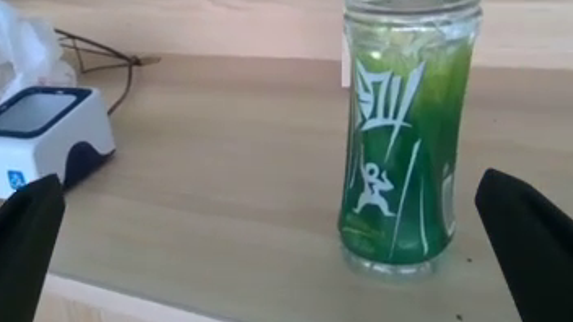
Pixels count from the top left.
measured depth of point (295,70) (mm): 716
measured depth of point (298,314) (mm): 313
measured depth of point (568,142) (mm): 478
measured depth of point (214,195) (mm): 439
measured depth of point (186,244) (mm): 383
